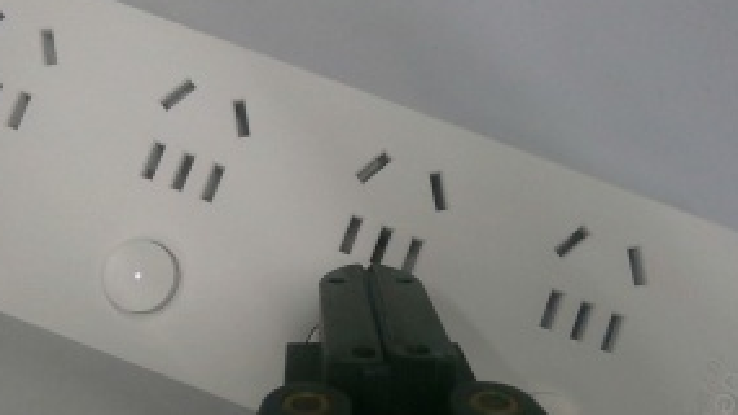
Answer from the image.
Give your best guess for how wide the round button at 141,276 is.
0.014 metres
